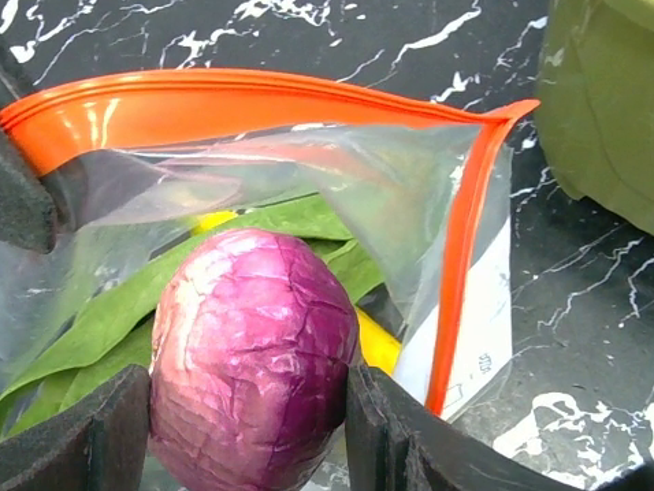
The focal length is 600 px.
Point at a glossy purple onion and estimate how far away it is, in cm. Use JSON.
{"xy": [255, 326], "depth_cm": 13.0}
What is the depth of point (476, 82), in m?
0.35
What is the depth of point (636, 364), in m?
0.29
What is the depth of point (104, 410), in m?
0.11
